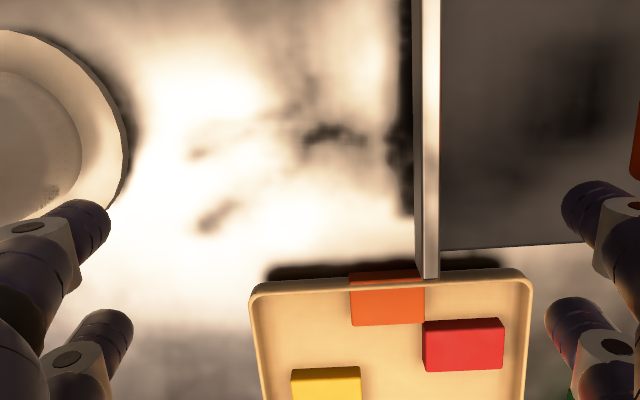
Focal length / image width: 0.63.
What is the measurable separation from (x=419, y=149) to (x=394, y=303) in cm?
11.1

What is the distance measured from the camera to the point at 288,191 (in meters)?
0.267

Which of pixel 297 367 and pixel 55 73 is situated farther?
pixel 297 367

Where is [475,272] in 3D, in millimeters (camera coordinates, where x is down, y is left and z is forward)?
(46, -99, 261)

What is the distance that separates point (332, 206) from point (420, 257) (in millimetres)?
74

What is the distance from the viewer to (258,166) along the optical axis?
0.861 feet

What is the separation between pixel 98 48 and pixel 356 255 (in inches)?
8.09

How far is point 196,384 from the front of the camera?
320 mm

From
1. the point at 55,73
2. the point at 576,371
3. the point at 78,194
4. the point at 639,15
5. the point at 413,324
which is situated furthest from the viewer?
the point at 413,324

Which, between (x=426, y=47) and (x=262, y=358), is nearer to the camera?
(x=426, y=47)

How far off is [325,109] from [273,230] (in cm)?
8.8

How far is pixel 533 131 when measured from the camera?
21.2 cm

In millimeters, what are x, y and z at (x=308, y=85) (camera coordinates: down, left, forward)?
(-69, 7, 245)

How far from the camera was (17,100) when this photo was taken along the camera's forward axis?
209mm

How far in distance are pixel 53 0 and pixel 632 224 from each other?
301 millimetres

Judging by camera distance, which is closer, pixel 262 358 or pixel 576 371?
pixel 576 371

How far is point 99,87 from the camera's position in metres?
0.241

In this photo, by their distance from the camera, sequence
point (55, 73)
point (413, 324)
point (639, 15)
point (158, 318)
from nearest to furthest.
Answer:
point (639, 15) < point (55, 73) < point (413, 324) < point (158, 318)

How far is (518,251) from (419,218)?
0.351 ft

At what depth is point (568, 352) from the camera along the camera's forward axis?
0.584 ft

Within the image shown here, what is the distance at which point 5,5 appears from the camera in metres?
0.237

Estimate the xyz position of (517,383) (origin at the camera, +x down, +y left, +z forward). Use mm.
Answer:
(127, -136, 282)

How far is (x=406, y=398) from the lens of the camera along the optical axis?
0.301 m
